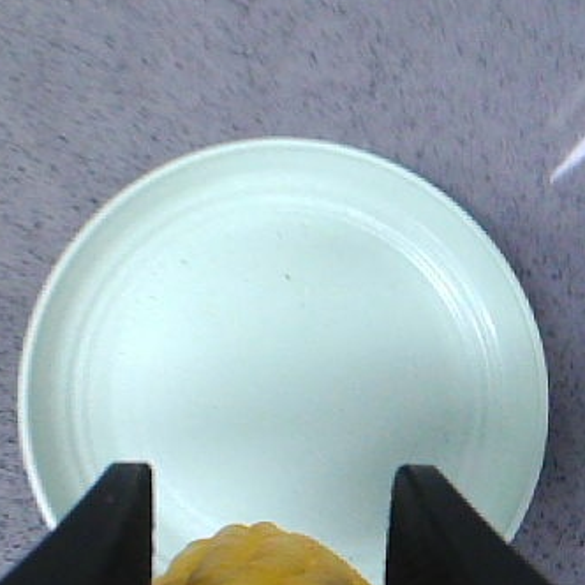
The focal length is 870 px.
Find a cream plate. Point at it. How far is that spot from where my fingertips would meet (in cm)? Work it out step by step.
Where the fingertips would meet: pixel (276, 530), depth ≈ 12.0 cm
Cream plate: pixel (282, 321), depth ≈ 35.3 cm
Forward = object depth - fingertip depth = 35.3 - 12.0 = 23.3 cm
Right of the fingertips ≈ 0.3 cm
Down from the fingertips ≈ -2.6 cm
Straight-line distance = √(forward² + right² + down²) = √(23.3² + 0.3² + (-2.6)²) = 23.4 cm
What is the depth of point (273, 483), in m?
0.338
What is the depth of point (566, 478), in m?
0.357
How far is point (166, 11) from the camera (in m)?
0.387
